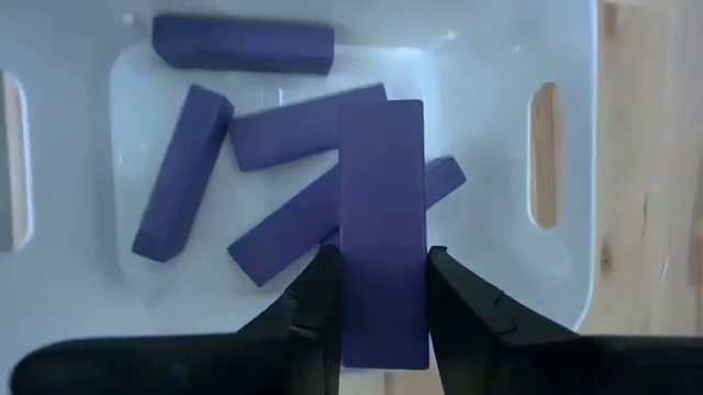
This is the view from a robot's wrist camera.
hey which is further back, the surface at (6, 171) or the surface at (622, 201)
The surface at (622, 201).
What's the depth of the surface at (73, 209) in this frame (centimeters)?
13.3 cm.
Work out how far the surface at (9, 275) is from the camera's viewpoint. I need it in centimeters.
10.9 cm.
What's the length of the vector from the surface at (6, 171) to the surface at (533, 223) (centimeters)?
18.8 cm.
Is the surface at (533, 223) or the surface at (621, 38) the nearer one?
The surface at (533, 223).
How far does the surface at (493, 251) lie from the point of view of this shot (centimeters)?
16.4 cm.
